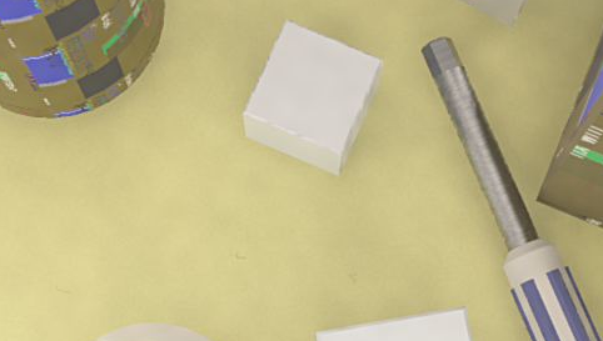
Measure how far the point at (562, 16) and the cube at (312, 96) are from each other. approx. 8.7 cm
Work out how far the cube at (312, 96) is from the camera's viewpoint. approx. 45.4 cm
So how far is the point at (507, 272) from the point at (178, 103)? approx. 10.8 cm
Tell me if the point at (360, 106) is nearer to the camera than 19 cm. no
